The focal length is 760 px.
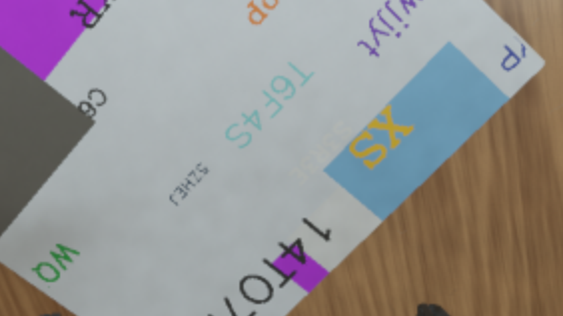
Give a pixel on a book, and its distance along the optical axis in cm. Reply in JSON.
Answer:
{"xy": [82, 49], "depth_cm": 23.5}

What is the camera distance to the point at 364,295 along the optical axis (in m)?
0.289

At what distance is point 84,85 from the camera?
9.40 inches

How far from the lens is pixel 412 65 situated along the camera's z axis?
0.821ft

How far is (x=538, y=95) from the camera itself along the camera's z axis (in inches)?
10.63
